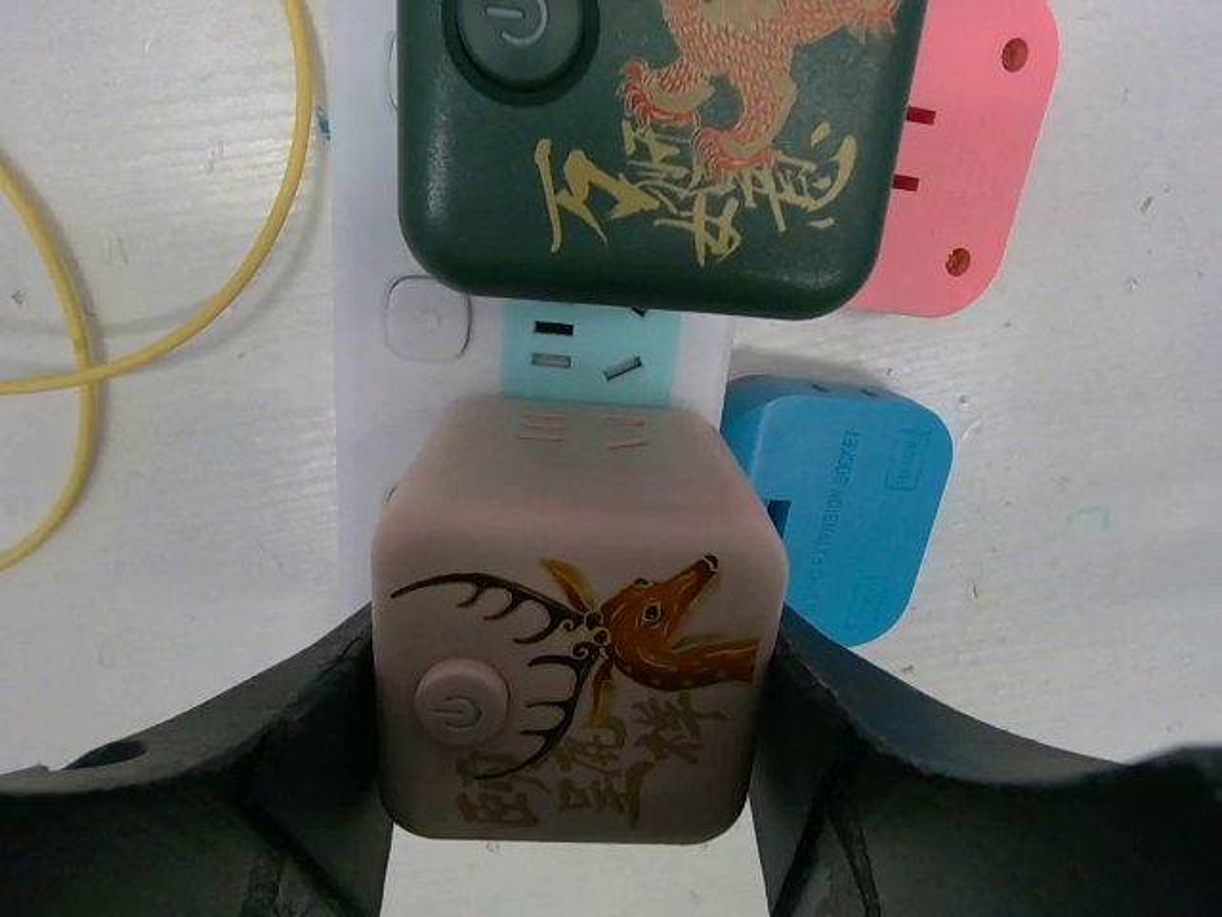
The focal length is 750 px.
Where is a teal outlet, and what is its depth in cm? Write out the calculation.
Position in the image: (596, 354)
Endpoints: (504, 348), (675, 359)
Size in the image = sqrt((675 - 504)^2 + (359 - 348)^2) = 171 px
True size ≈ 3.2 cm
Depth = focal length * true size / size in the image = 750 * 3.2 / 171 = 14.0 cm
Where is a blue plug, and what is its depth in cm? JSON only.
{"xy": [846, 463], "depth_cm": 17.0}
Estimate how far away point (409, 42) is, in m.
0.074
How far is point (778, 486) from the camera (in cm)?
16.9
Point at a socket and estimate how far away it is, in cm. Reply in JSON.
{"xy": [986, 62], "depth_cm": 14.4}
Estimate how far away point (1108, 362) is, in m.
0.188
